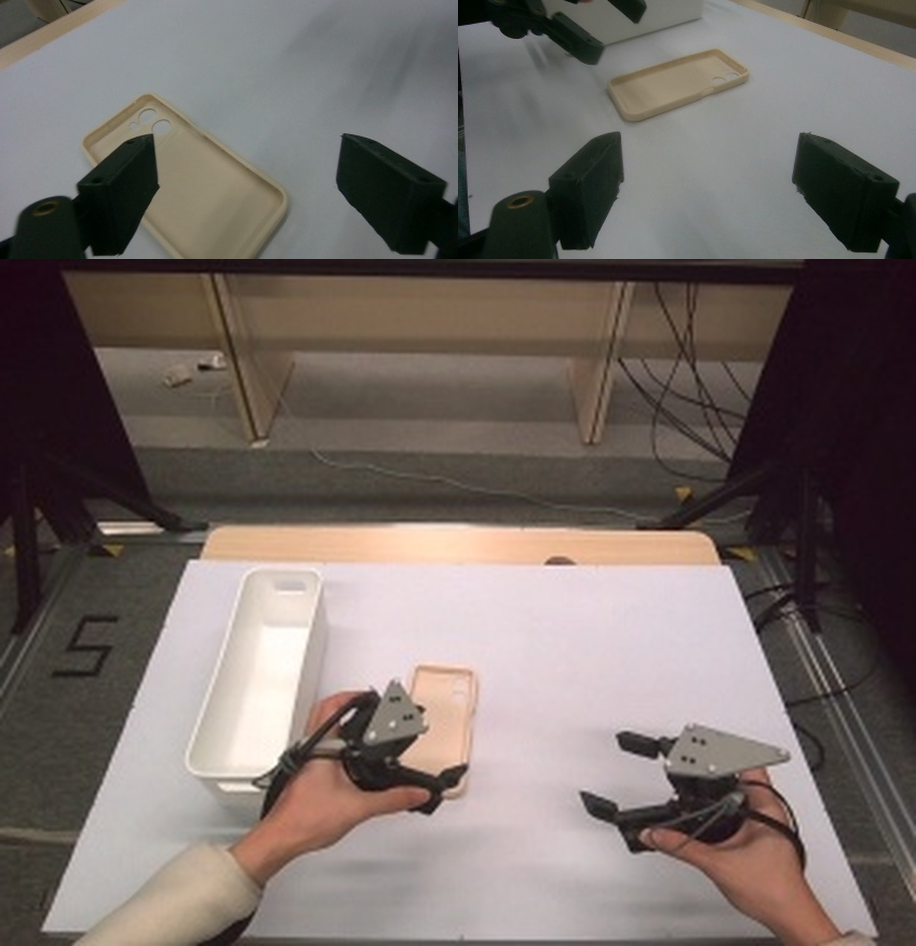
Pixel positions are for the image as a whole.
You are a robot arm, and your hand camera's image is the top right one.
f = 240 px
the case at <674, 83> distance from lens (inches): 11.7
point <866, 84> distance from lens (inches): 11.5
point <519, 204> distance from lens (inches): 2.5
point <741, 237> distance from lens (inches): 6.5
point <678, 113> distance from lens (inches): 10.2
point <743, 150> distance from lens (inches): 8.7
